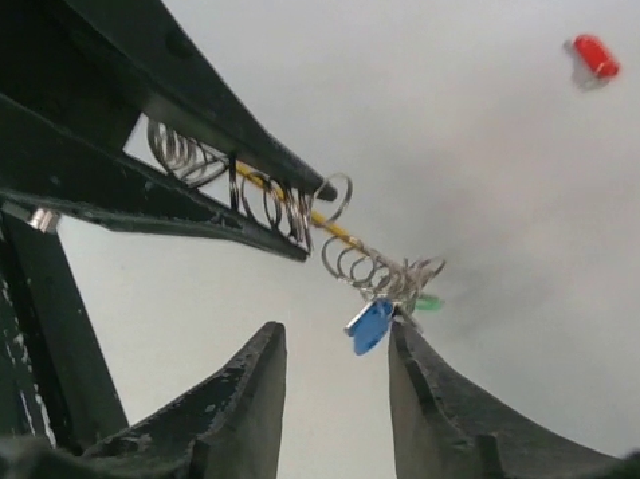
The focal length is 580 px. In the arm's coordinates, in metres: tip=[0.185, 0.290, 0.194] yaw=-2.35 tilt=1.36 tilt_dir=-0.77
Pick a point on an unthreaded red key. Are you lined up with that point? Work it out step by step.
Unthreaded red key: at (592, 51)
Where the gripper would land if lowered straight down: (360, 453)
Error right in the image ≈ 0.188 m
Error up in the image ≈ 0.298 m
Image right, in the arm's axes = (cos(yaw), sin(yaw)) = (cos(-2.35), sin(-2.35)) = (-0.703, -0.711)
Image up, in the arm's axes = (-sin(yaw), cos(yaw)) = (0.711, -0.703)
Move = error right × image right + error up × image up = 0.188 × (-0.703, -0.711) + 0.298 × (0.711, -0.703) = (0.080, -0.343) m
Target = tip + move = (0.185, 0.290) + (0.080, -0.343) = (0.265, -0.053) m
Distance to move = √(0.080² + (-0.343)²) = 0.352 m
Lined up (within 0.02 m)? 0.352 ≥ 0.02, so no
